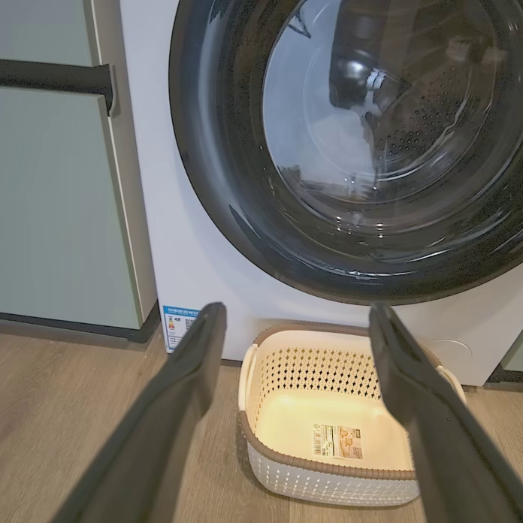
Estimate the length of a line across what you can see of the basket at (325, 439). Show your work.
Physical size ≈ 25.1 cm
Edge pixels: (301, 323), (339, 504)
Apparent size = √((339 - 301)² + (504 - 323)²) = 185 px
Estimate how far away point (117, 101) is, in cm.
42.6
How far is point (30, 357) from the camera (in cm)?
67.6
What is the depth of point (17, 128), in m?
0.432
